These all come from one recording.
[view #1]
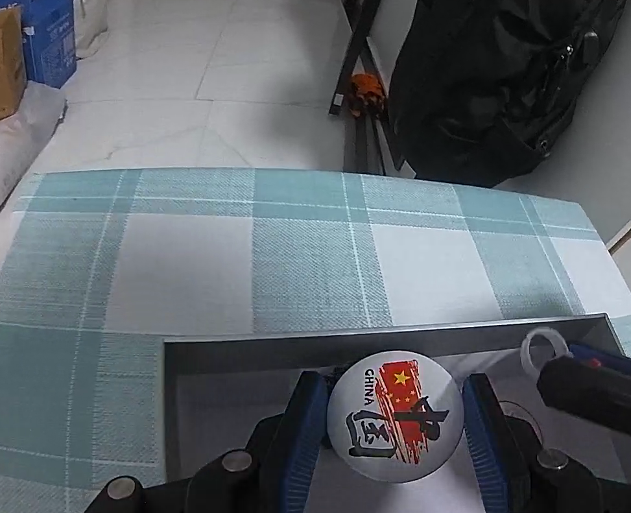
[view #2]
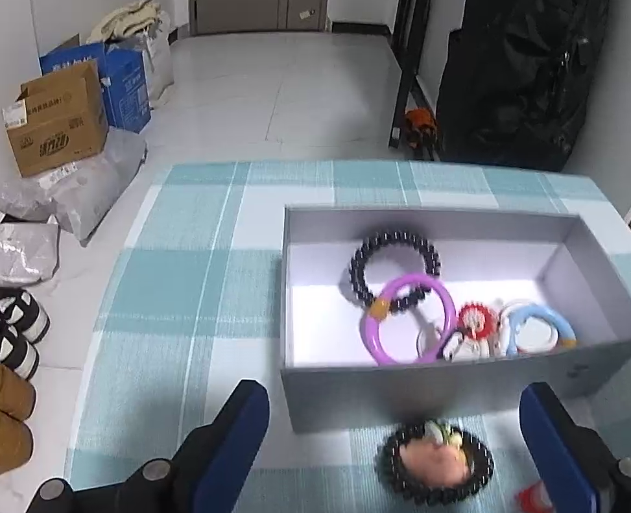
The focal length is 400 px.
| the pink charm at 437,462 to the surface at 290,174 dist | 26 cm |
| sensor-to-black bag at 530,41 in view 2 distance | 38 cm |
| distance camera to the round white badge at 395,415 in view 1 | 11 cm |
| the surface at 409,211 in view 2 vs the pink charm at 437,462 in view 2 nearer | the pink charm at 437,462 in view 2 |
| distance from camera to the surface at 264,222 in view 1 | 23 cm |
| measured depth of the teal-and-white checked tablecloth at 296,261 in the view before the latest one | 21 cm |
